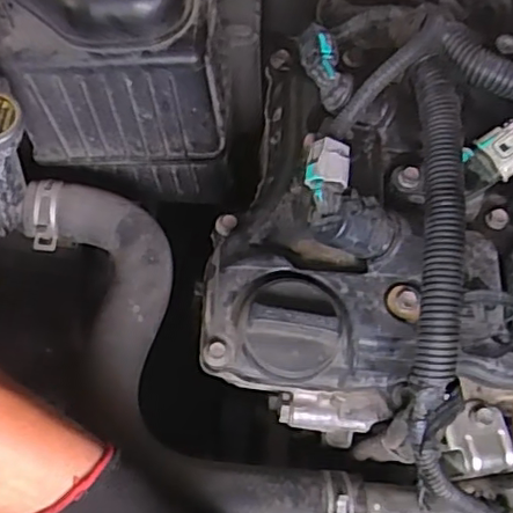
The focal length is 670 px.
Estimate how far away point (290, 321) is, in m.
0.34
